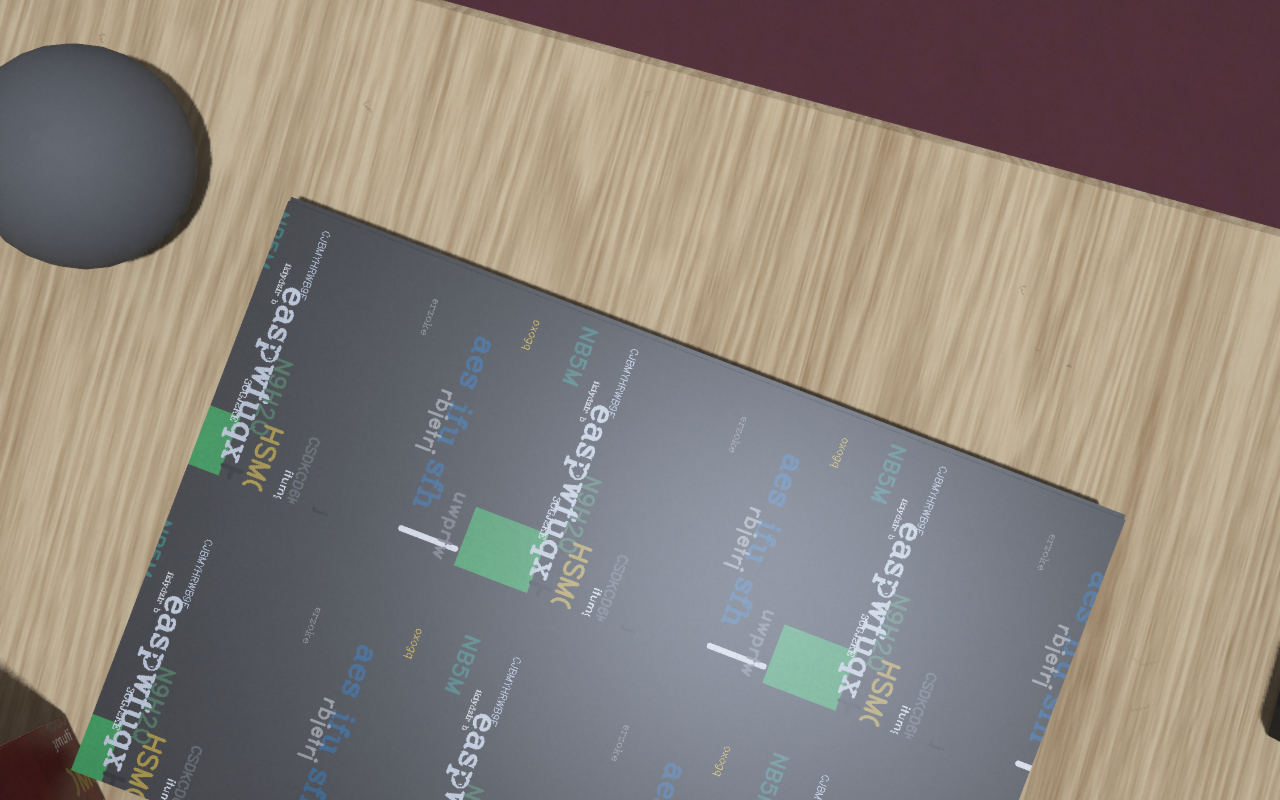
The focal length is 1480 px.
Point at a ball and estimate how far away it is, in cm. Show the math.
Pixel: (90, 156)
Endpoints: (99, 46), (99, 267)
Apparent size = 267 - 46 = 221 px
Real size ≈ 4.1 cm
Depth = focal length * real size / apparent size = 1480 * 4.1 / 221 = 27.5 cm
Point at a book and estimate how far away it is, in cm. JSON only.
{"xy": [571, 567], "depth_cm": 29.1}
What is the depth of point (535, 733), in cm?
29.1
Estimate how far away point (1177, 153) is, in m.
1.223
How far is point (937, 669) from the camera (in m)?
0.291
